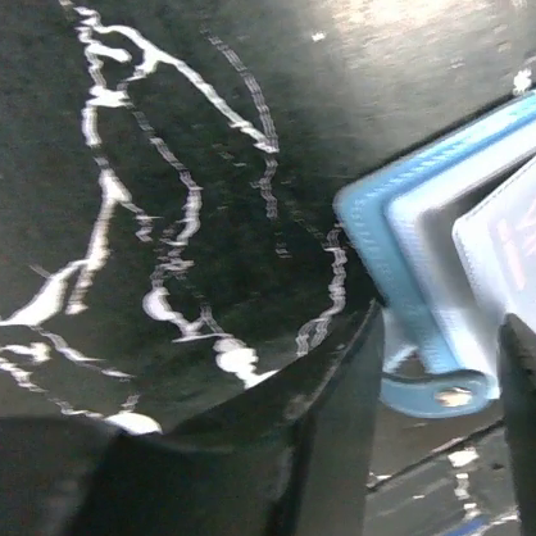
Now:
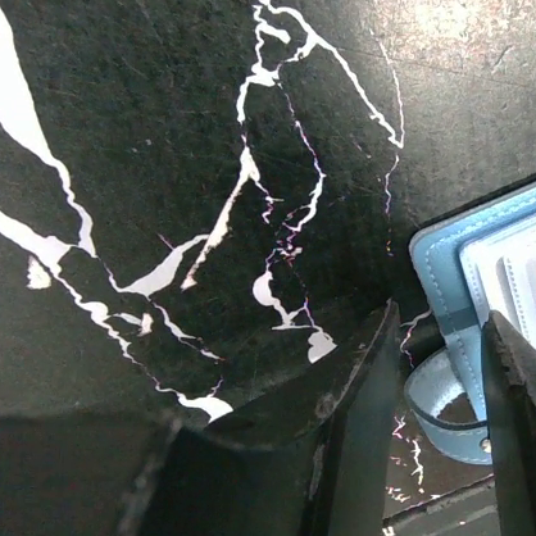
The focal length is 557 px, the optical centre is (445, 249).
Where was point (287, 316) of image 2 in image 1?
[189, 327]
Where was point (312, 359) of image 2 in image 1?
[227, 365]
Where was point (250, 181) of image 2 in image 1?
[117, 202]
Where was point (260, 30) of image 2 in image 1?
[91, 51]
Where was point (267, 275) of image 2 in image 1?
[158, 291]
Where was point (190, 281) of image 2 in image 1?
[78, 306]
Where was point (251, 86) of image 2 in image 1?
[97, 109]
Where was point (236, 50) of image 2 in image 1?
[70, 75]
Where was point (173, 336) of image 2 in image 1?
[70, 361]
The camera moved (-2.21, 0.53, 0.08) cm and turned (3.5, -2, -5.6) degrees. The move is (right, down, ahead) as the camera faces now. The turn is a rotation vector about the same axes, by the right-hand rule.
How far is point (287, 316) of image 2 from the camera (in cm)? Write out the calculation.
Same point in image 1: (189, 327)
Lens distortion: small
With the camera's turn undone = (189, 327) rotated by (-3.5, 2, 5.6) degrees = (202, 336)
Shift in x = 202 − 287 = -85 px
Pixels from centre = 202 − 445 = -243 px
Depth = (focal length × move right − pixels from centre × move ahead) ÷ shift = (557 × (-2.21) − (-243) × 0.08) ÷ (-85) = (-1230.97 − (-19.44)) ÷ (-85) = -1211.53 ÷ (-85) = 14.3 cm
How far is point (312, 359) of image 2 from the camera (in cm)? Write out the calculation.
Same point in image 1: (227, 365)
Lens distortion: small
With the camera's turn undone = (227, 365) rotated by (-3.5, 2, 5.6) degrees = (234, 378)
Shift in x = 234 − 312 = -78 px
Pixels from centre = 234 − 445 = -211 px
Depth = (focal length × move right − pixels from centre × move ahead) ÷ shift = (557 × (-2.21) − (-211) × 0.08) ÷ (-78) = (-1230.97 − (-16.88)) ÷ (-78) = -1214.09 ÷ (-78) = 15.6 cm
